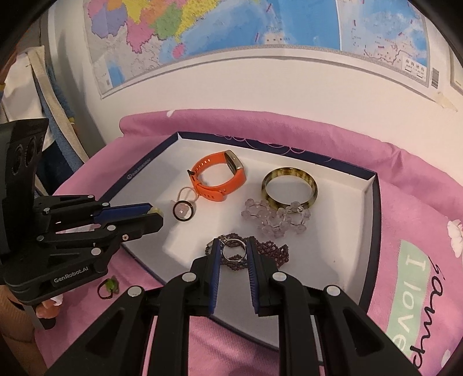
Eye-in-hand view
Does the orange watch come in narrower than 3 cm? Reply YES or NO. NO
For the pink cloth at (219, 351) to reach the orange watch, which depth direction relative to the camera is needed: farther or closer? farther
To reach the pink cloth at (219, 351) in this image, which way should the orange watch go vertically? down
